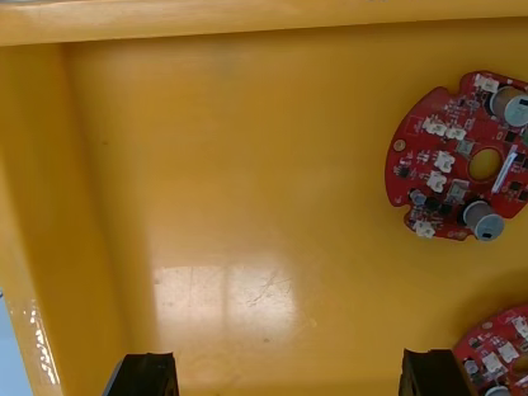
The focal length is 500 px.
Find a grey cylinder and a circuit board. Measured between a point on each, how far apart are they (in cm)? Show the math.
Grey cylinder: at (513, 107), depth ~ 22.8 cm
Circuit board: at (430, 158), depth ~ 24.9 cm
Offset in the image plane ~ 4.0 cm
Depth offset = 24.9 - 22.8 = 2.1 cm
Total distance = sqrt(offset in the image plane**2 + depth offset**2) = sqrt(4.0**2 + 2.1**2) = 4.5 cm
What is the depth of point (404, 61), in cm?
24.6
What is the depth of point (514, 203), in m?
0.269
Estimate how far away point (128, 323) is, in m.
0.299
